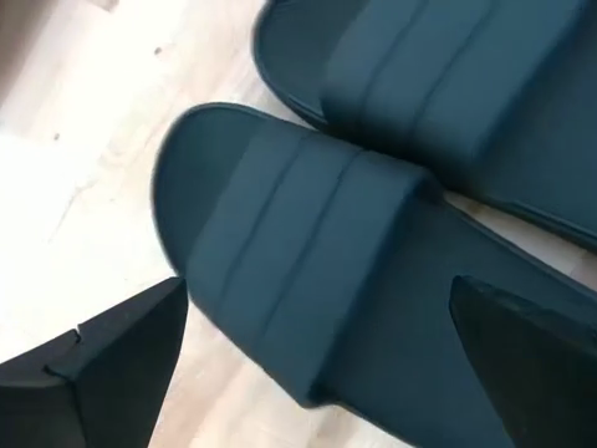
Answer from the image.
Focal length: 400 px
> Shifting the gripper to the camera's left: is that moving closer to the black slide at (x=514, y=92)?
No
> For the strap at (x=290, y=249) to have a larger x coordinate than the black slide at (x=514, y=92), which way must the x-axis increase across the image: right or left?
Left
